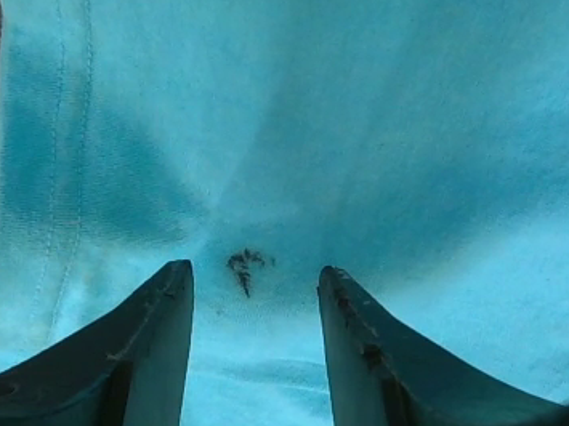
Input: Compute the depth of the spot at pixel <451, 237> in camera coordinates.
[A] 15 centimetres
[B] 4 centimetres
[C] 8 centimetres
[D] 29 centimetres
Output: [A] 15 centimetres
Input: camera to the spot at pixel <433, 200> distance pls
[A] 31 centimetres
[B] 15 centimetres
Output: [B] 15 centimetres
Input: What's the camera depth reading for the spot at pixel <204, 210>?
[A] 30 centimetres
[B] 8 centimetres
[C] 4 centimetres
[D] 16 centimetres
Output: [D] 16 centimetres
Input: How far back from the spot at pixel <287, 34> is the spot at pixel <294, 343> along the optical axis?
[A] 16 centimetres
[B] 2 centimetres
[C] 9 centimetres
[D] 5 centimetres
Output: [D] 5 centimetres
Input: Estimate the true distance between the spot at pixel <433, 200> and the spot at pixel <294, 343>.
[A] 1 centimetre
[B] 6 centimetres
[C] 3 centimetres
[D] 2 centimetres
Output: [B] 6 centimetres
Input: Based on this photo, what's the distance between the spot at pixel <451, 237> and the spot at pixel <204, 210>?
[A] 2 centimetres
[B] 10 centimetres
[C] 6 centimetres
[D] 4 centimetres
Output: [C] 6 centimetres
Input: Along the viewing direction, how far away is the spot at pixel <303, 98>?
[A] 7 centimetres
[B] 14 centimetres
Output: [B] 14 centimetres
Input: Find the distance between the spot at pixel <375, 168> and the camera.
[A] 14 centimetres
[B] 9 centimetres
Output: [A] 14 centimetres
